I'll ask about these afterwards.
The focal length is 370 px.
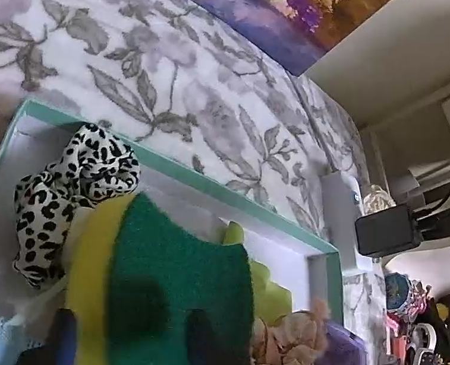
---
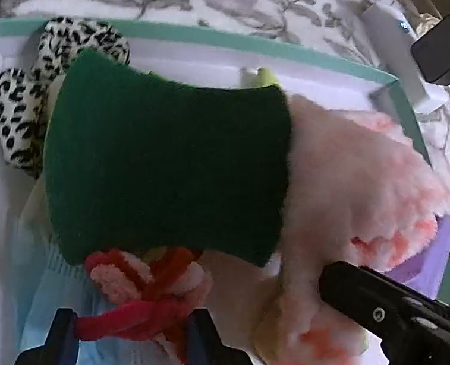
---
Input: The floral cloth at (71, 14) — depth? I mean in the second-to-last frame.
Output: about 0.238 metres
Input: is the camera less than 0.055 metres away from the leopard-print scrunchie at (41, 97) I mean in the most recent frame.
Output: no
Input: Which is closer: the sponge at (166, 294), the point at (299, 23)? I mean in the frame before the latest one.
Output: the sponge at (166, 294)
